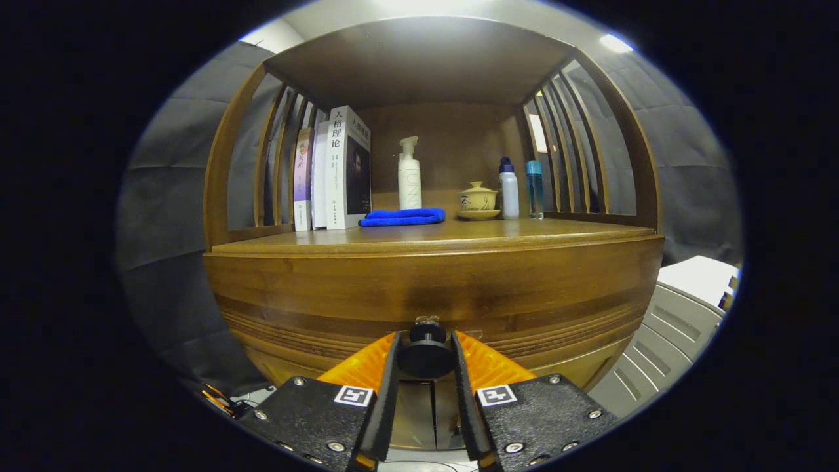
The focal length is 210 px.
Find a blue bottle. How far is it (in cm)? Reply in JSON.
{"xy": [534, 166], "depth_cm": 38.0}
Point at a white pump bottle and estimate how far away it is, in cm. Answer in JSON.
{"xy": [409, 164], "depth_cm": 37.8}
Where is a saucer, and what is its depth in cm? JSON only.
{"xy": [467, 214], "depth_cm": 38.7}
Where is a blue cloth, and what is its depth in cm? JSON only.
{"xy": [423, 215], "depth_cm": 34.9}
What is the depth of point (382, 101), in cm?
42.8
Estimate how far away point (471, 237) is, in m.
0.158
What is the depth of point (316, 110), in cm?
36.1
